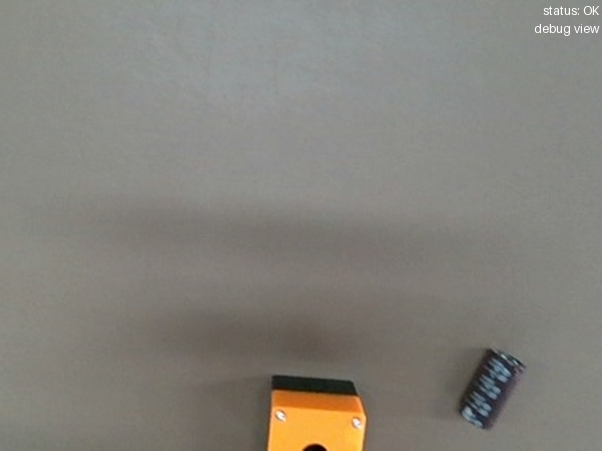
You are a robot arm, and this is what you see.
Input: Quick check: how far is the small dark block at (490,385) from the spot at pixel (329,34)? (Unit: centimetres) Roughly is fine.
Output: Approximately 31 cm
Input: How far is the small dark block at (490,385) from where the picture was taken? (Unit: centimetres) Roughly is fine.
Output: Approximately 51 cm
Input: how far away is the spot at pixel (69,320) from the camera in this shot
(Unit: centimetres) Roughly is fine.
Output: Approximately 51 cm
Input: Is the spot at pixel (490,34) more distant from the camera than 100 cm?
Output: No
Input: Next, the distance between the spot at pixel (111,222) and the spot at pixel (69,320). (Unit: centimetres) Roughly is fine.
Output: Approximately 9 cm
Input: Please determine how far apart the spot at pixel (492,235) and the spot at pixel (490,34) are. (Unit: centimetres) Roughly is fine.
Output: Approximately 15 cm
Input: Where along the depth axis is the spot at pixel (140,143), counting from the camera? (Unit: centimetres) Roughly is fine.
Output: Approximately 48 cm
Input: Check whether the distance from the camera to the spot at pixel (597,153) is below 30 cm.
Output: No
